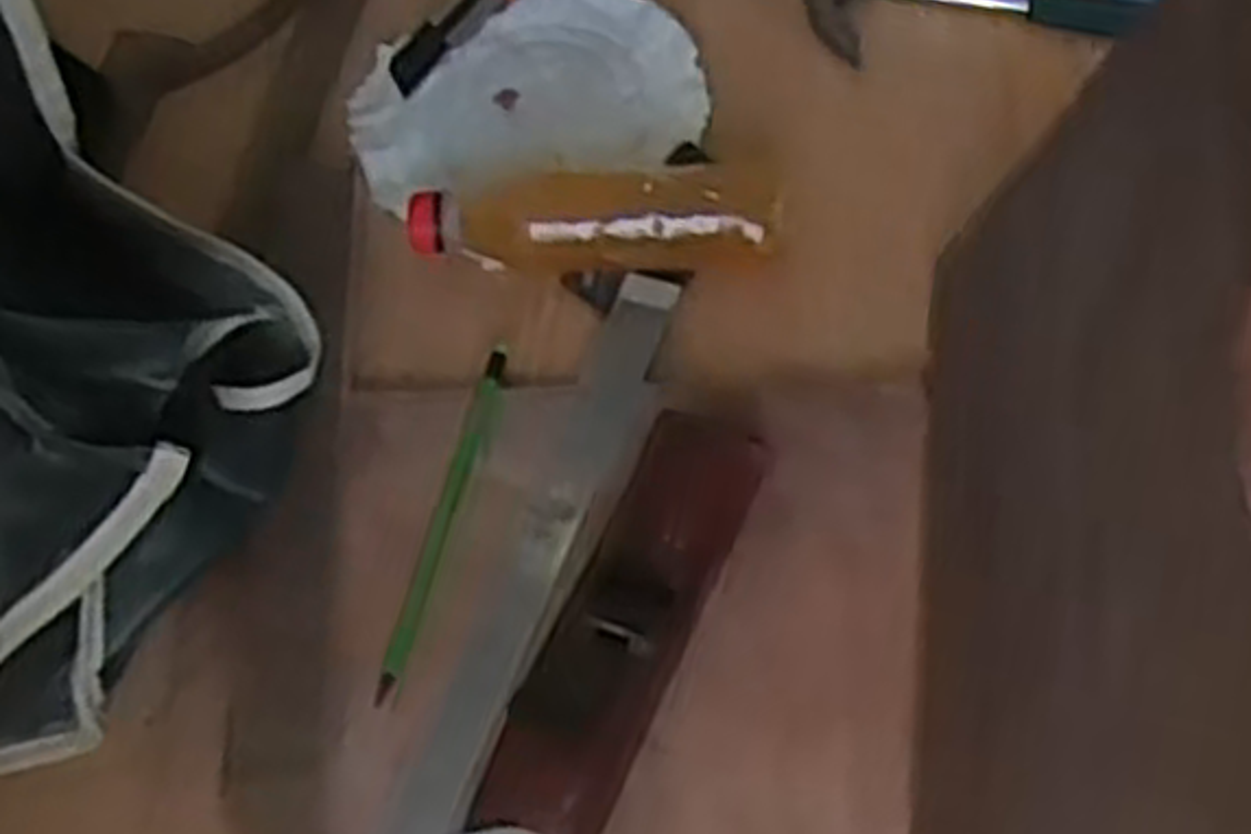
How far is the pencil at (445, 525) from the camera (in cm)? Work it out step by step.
Opposite edges: (504, 351), (383, 704)
True size parallel to the image plane ≈ 16.4 cm
Size in the image = sqrt((504 - 383)^2 + (704 - 351)^2) = 373 px
Focal length ≈ 1600 px
Depth = focal length * true size / size in the image = 1600 * 16.4 / 373 = 70.3 cm
